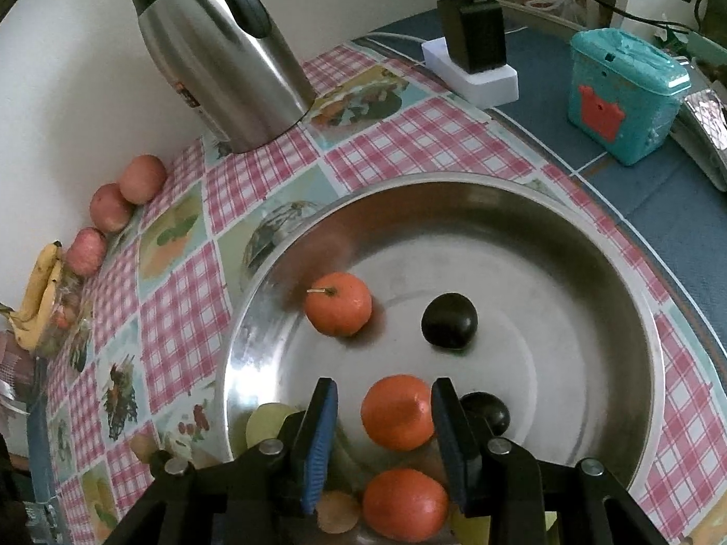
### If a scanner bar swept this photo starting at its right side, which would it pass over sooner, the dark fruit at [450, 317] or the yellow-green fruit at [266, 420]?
the dark fruit

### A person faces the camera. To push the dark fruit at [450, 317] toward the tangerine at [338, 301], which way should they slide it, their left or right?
right

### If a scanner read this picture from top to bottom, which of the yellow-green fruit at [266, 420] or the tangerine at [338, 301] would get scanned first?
the tangerine

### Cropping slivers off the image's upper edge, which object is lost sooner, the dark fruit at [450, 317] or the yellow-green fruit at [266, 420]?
the dark fruit

